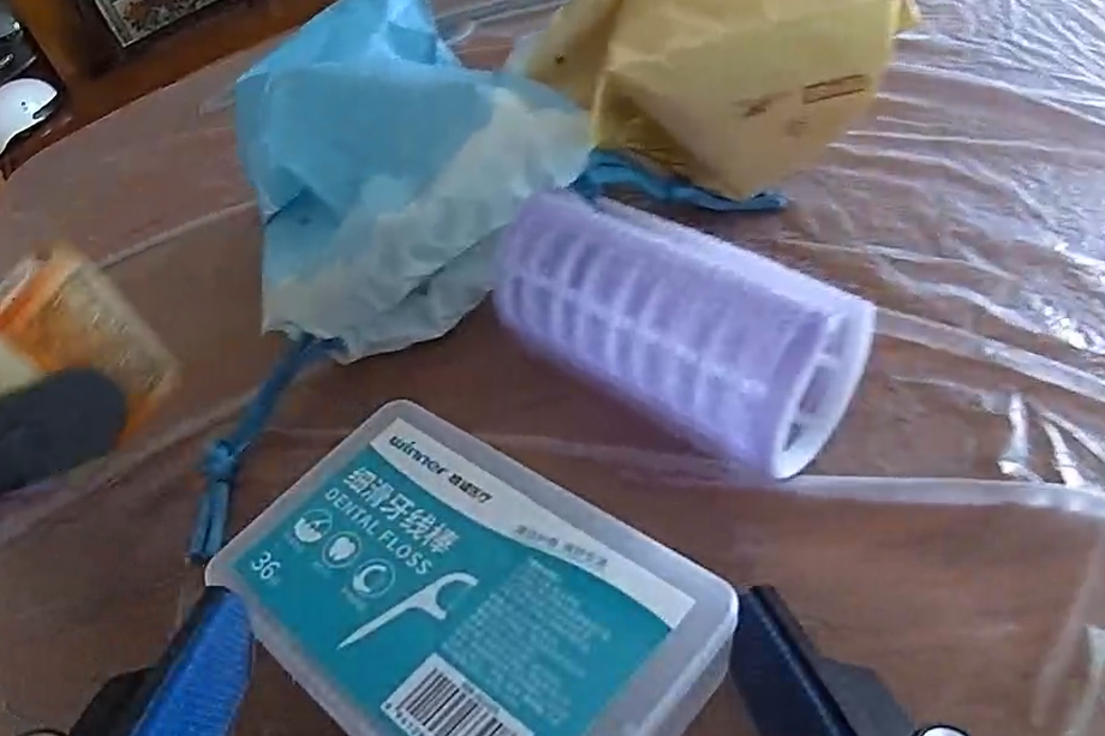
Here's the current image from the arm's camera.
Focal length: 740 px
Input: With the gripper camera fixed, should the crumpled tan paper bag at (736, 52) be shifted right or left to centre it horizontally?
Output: Left.
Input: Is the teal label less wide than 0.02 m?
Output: Nope.
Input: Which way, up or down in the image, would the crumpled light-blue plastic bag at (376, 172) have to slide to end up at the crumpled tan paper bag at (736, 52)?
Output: Up.
